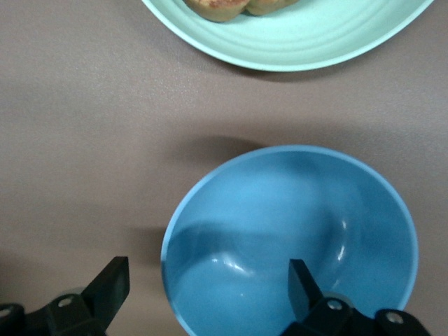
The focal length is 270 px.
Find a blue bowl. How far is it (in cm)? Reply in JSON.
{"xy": [277, 204], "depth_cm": 18.8}
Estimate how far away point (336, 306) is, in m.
0.103
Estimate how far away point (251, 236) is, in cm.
19.4
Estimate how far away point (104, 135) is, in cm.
18.5
